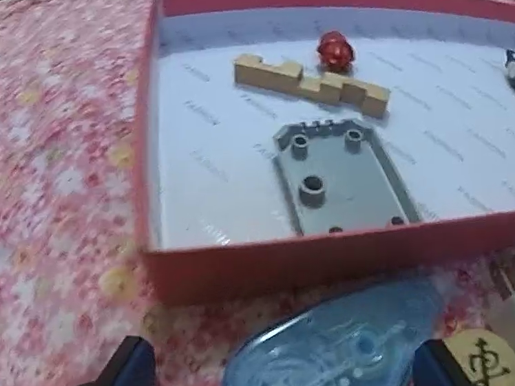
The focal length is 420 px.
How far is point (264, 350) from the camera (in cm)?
11.8
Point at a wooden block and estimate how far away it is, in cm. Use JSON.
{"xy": [310, 83], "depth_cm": 19.3}
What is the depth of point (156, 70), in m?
0.20
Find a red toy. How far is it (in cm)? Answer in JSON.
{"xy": [335, 50], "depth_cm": 20.3}
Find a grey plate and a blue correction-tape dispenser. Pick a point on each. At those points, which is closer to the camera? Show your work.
Grey plate: at (341, 179), depth ≈ 16.2 cm
Blue correction-tape dispenser: at (320, 382), depth ≈ 11.2 cm
Depths: 11.2 < 16.2
Answer: blue correction-tape dispenser
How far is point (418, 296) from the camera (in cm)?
13.1
